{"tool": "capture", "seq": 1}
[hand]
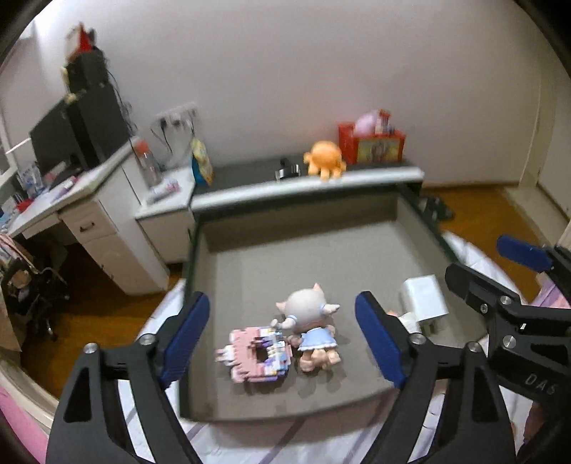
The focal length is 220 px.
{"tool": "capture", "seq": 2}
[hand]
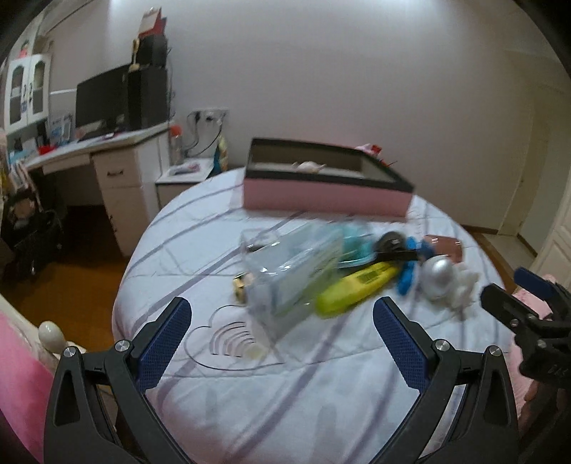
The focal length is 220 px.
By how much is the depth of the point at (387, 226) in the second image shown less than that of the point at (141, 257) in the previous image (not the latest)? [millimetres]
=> 603
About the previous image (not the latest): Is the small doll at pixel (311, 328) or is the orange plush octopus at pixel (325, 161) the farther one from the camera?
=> orange plush octopus
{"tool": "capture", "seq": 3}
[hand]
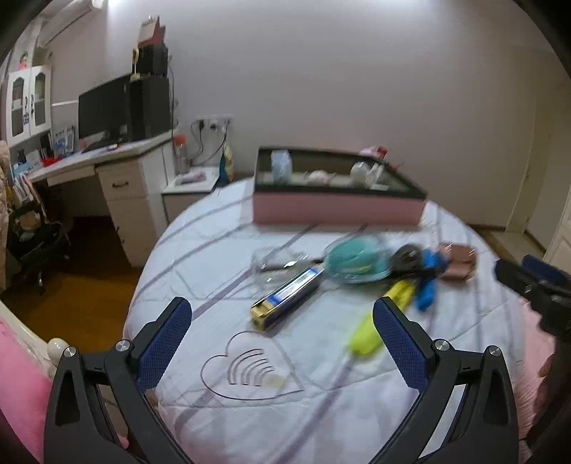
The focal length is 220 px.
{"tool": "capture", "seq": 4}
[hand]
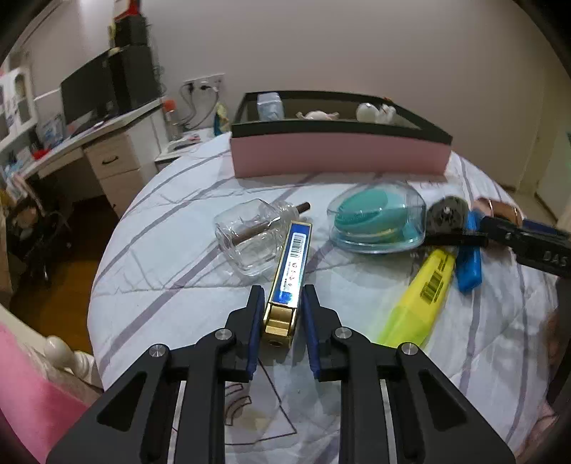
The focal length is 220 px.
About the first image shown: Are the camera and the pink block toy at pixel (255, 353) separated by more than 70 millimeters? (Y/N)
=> Y.
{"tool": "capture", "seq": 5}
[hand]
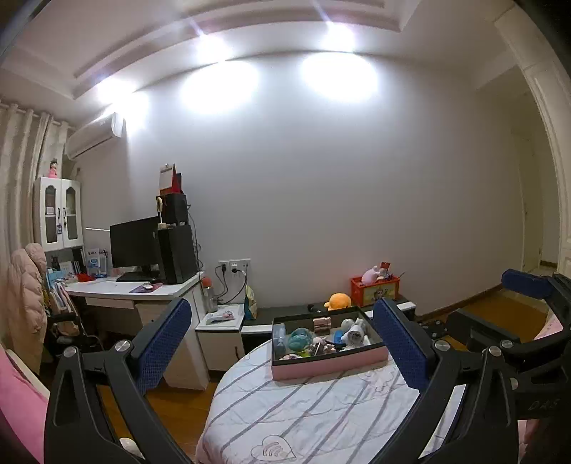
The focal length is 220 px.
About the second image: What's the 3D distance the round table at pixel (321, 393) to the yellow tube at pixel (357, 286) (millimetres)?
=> 98
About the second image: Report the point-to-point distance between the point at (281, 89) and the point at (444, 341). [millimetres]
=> 1435
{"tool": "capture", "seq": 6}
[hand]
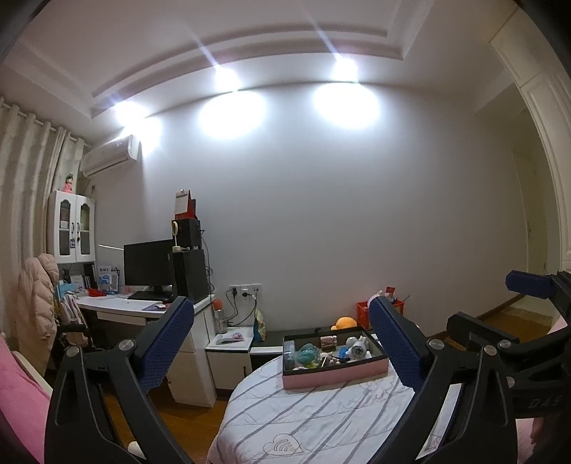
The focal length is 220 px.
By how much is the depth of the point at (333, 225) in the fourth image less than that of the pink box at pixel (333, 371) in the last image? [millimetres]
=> 303
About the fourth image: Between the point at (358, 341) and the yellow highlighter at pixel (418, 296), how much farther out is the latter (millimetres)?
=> 30
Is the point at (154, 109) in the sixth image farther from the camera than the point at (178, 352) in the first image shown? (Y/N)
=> Y.
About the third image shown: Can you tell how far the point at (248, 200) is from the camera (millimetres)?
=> 363
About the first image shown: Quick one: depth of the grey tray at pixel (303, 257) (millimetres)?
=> 270
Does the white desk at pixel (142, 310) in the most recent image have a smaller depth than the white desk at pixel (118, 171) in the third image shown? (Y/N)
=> N.
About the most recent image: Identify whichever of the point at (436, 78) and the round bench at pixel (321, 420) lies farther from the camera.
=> point at (436, 78)
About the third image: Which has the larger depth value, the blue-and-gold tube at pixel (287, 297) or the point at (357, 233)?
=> point at (357, 233)
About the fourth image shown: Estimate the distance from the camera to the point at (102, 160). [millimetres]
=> 748
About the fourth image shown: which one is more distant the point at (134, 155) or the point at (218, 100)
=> point at (218, 100)
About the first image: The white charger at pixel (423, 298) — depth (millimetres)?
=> 184
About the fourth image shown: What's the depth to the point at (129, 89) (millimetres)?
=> 702
